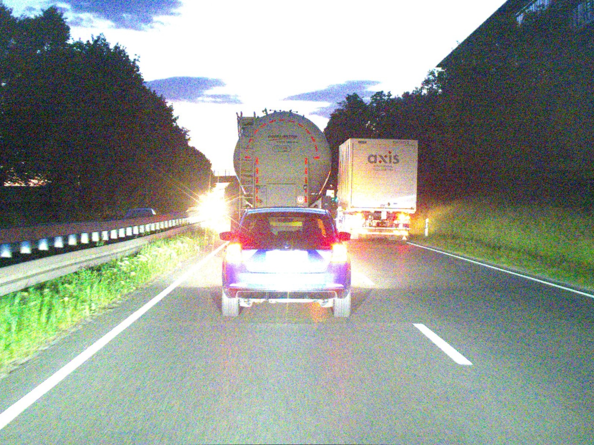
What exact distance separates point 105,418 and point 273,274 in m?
6.74

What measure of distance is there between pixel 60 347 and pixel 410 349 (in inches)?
141

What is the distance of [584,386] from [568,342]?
338cm

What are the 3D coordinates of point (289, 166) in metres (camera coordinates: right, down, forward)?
(-0.18, -1.35, 31.00)

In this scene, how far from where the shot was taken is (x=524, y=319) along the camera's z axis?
16750mm

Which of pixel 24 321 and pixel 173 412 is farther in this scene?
pixel 24 321

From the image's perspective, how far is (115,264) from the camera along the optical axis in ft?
73.4

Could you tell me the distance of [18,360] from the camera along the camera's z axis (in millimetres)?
11473

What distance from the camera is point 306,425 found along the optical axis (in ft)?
28.4

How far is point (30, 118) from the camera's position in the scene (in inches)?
3044

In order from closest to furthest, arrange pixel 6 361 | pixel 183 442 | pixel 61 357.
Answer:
pixel 183 442
pixel 6 361
pixel 61 357

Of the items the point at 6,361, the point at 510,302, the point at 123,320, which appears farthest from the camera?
the point at 510,302

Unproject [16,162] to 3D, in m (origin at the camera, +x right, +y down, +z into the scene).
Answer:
(-16.52, -3.48, 74.69)

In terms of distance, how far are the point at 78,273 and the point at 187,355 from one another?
6318 mm

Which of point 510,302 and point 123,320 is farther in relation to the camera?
point 510,302

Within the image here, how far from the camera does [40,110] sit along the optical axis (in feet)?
250

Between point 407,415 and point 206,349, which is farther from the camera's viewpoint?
point 206,349

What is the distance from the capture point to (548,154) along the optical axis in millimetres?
74672

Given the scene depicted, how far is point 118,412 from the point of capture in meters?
9.14

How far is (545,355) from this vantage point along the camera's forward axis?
12856mm

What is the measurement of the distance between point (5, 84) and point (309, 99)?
155ft

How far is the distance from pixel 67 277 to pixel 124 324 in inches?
88.8

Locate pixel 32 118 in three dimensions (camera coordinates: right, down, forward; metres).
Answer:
(-16.08, -6.29, 77.04)
